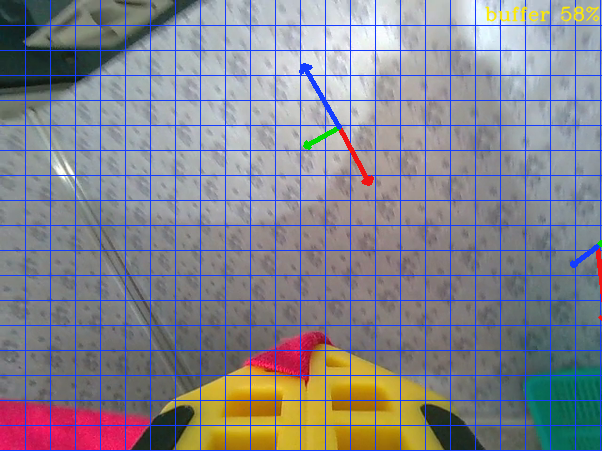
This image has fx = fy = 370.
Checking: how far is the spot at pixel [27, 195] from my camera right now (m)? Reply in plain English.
The range from the camera to the spot at pixel [27, 195] is 0.824 metres.

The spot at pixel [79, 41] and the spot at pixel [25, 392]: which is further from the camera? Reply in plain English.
In terms of distance to the camera, between the spot at pixel [79, 41] and the spot at pixel [25, 392] the larger belongs to the spot at pixel [79, 41].

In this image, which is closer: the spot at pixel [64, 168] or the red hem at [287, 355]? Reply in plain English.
Checking the spot at pixel [64, 168] against the red hem at [287, 355], the one with less depth is the red hem at [287, 355].

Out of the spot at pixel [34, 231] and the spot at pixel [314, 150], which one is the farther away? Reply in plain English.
Looking at the spot at pixel [34, 231] and the spot at pixel [314, 150], the one further back is the spot at pixel [34, 231].

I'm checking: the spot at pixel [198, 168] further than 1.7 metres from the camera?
No.

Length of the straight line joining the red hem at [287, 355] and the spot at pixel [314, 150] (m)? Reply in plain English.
The 3D distance between the red hem at [287, 355] and the spot at pixel [314, 150] comes to 0.607 metres.

